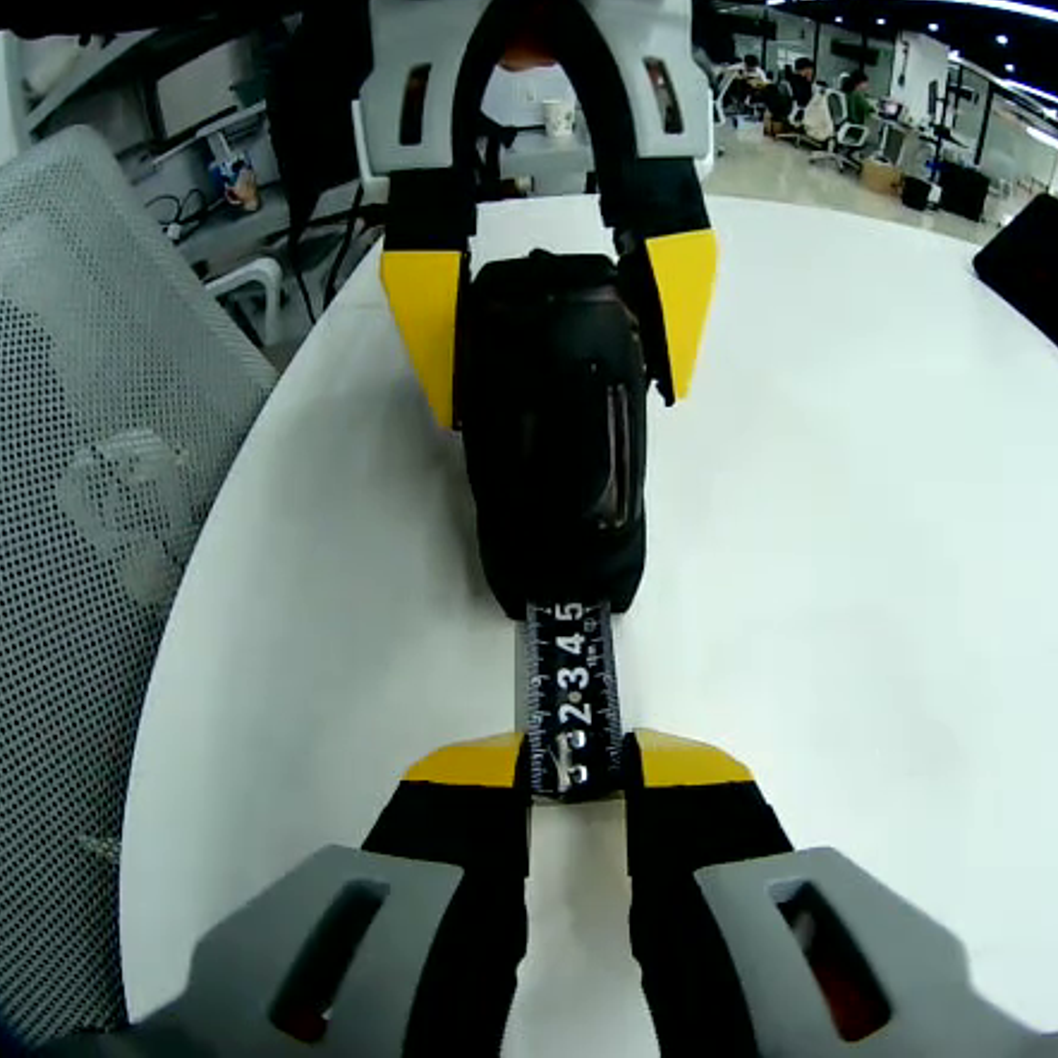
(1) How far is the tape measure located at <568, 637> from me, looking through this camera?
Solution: about 134 mm
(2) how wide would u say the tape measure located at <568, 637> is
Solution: about 23 mm
